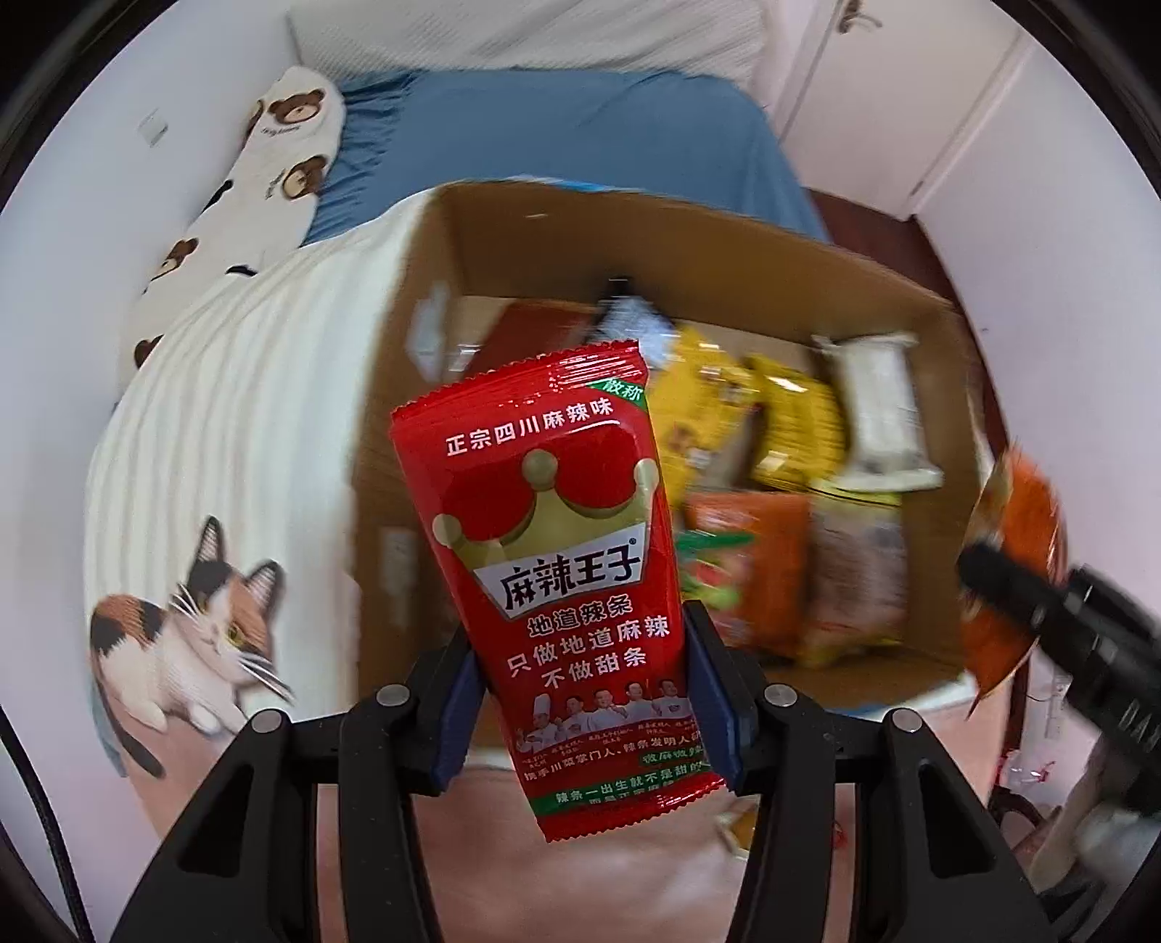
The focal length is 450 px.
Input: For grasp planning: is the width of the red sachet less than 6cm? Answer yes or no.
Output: Yes
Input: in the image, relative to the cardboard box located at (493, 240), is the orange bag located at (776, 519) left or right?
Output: Right
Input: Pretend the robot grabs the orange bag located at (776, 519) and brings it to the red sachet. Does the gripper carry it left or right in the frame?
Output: Left
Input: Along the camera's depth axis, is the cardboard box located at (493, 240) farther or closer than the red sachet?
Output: Farther
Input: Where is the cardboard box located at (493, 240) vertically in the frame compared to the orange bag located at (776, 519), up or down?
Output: Up
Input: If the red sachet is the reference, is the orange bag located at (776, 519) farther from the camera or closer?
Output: Farther
